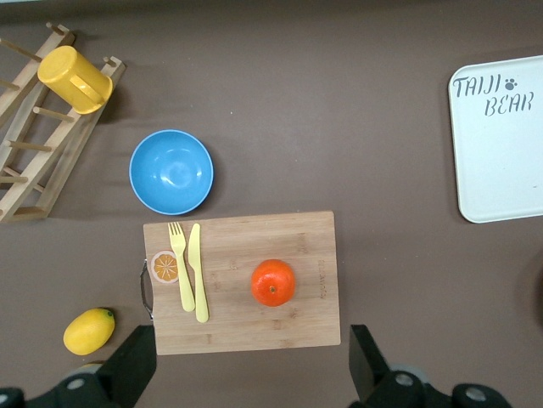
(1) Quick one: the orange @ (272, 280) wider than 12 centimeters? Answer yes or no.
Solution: no
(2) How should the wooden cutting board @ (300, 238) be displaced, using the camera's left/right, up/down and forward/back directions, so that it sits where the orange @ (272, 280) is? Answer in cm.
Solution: 4.8 centimeters left; 6.0 centimeters down; 5.1 centimeters back
